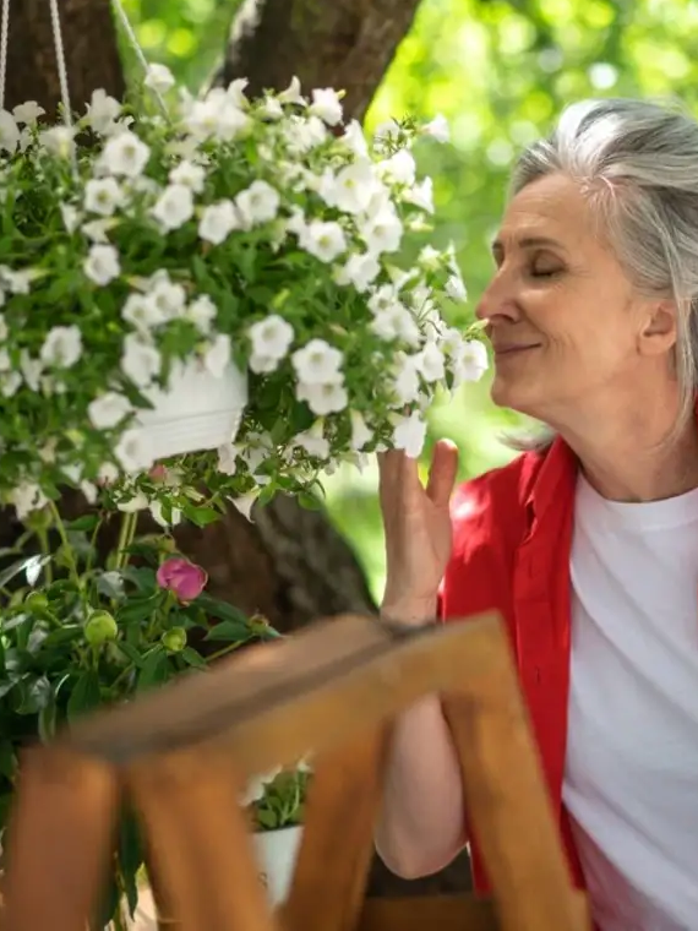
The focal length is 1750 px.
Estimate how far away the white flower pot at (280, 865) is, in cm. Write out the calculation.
Opposite edges: (262, 831), (276, 907)
Physical span ≈ 7.8 cm
Apparent span = √((276 - 262)² + (907 - 831)²) = 77 px
Depth = focal length · physical span / apparent span = 1750 · 7.8 / 77 = 177.3 cm
